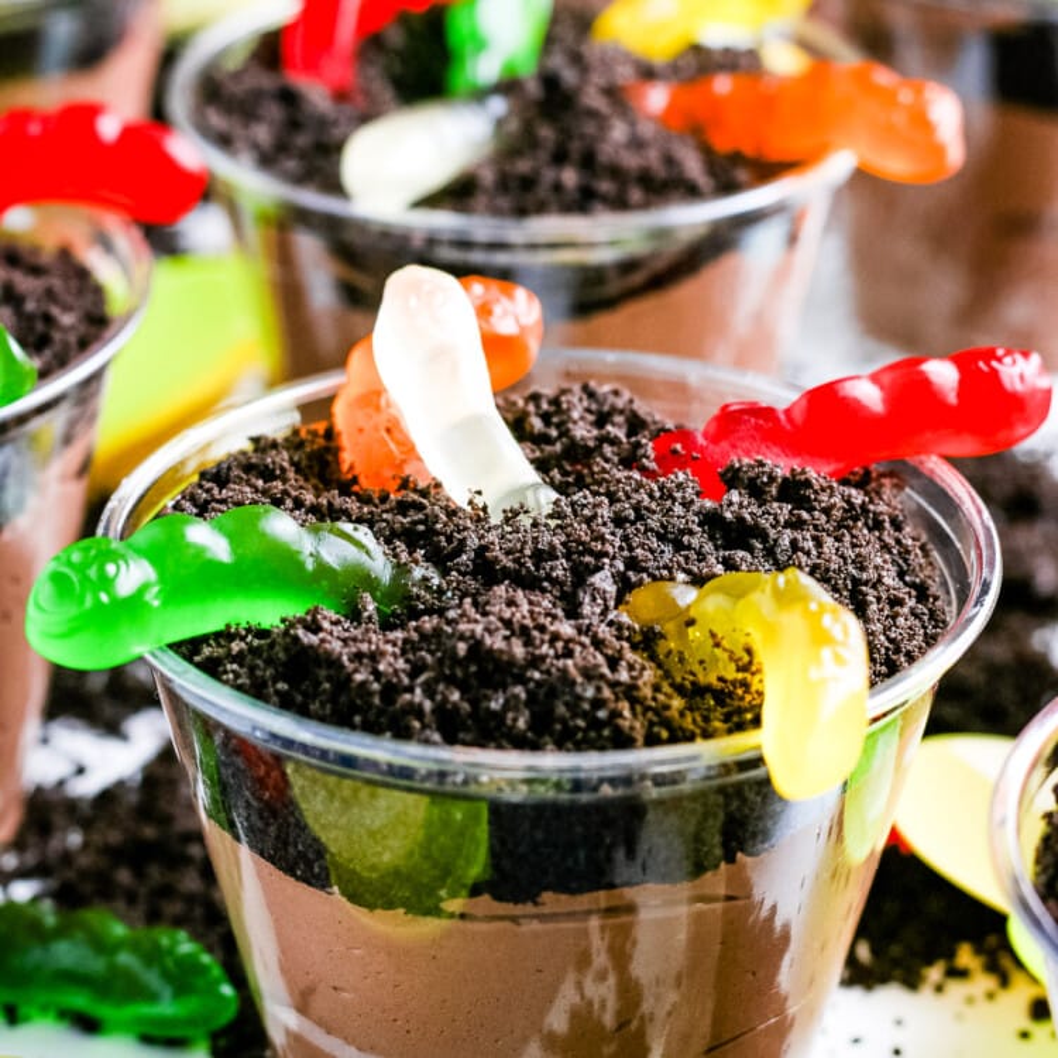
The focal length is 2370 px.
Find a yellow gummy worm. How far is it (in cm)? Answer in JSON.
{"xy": [786, 659], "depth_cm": 22.2}
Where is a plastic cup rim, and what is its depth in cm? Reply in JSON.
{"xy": [536, 765], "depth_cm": 22.3}
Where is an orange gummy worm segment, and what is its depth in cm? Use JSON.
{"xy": [818, 117], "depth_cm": 35.2}
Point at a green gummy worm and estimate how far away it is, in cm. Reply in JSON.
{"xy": [201, 581], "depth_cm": 23.5}
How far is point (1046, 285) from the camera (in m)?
0.428
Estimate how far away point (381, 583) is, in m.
0.245
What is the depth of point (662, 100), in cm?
37.3
